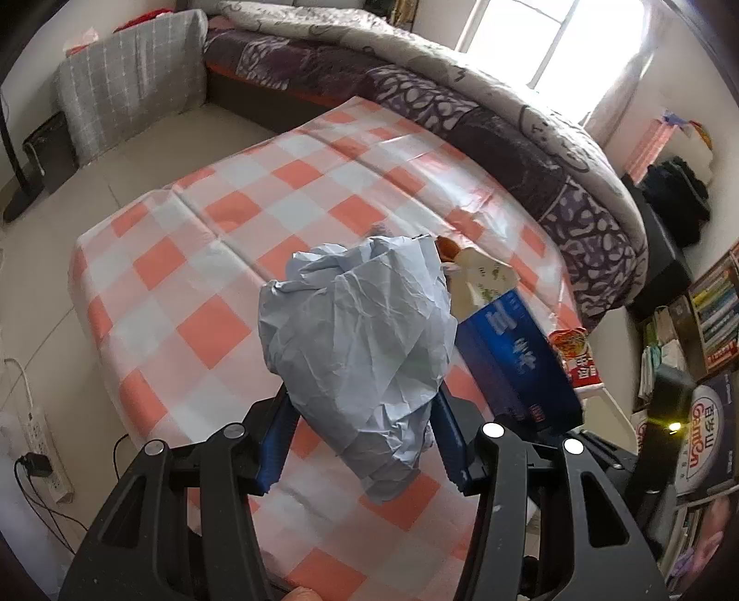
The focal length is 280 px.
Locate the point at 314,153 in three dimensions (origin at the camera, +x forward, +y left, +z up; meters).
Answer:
(0.405, 0.079, 0.244)

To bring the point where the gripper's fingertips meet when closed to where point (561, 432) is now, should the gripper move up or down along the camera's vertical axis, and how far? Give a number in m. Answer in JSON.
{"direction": "down", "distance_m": 0.062}

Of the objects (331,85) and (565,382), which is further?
(331,85)

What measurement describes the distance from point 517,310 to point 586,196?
530 mm

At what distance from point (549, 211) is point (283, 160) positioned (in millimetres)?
532

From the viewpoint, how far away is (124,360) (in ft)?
0.66

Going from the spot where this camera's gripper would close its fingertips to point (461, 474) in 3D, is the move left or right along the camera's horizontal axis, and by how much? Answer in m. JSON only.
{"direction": "right", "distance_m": 0.027}

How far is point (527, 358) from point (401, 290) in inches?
5.69

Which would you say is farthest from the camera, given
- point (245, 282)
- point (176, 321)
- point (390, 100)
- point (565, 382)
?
point (390, 100)

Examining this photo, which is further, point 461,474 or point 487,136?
point 487,136

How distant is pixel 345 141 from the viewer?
0.43 metres

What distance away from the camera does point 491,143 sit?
49.5 centimetres

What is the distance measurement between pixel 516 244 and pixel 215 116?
1243mm

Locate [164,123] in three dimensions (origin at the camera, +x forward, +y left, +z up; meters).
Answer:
(0.828, 0.887, 0.812)

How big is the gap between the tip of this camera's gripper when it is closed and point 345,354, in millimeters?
52

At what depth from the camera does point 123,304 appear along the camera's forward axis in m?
0.23

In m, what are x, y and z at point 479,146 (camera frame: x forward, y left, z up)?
(0.508, -0.250, 0.344)

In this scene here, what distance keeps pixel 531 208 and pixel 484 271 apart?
0.35 meters

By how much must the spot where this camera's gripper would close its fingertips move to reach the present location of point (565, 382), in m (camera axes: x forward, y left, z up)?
(0.031, -0.144, -0.020)

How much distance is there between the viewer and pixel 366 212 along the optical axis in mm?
362

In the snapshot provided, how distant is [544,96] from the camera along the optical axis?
1.57m

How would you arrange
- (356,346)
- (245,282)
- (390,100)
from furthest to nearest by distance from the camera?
(390,100) → (245,282) → (356,346)

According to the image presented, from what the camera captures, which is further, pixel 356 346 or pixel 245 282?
pixel 245 282

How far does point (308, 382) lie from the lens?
0.274ft

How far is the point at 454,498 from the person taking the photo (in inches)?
8.49

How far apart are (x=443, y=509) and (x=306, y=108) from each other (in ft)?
3.12

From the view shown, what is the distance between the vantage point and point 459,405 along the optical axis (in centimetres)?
8.9
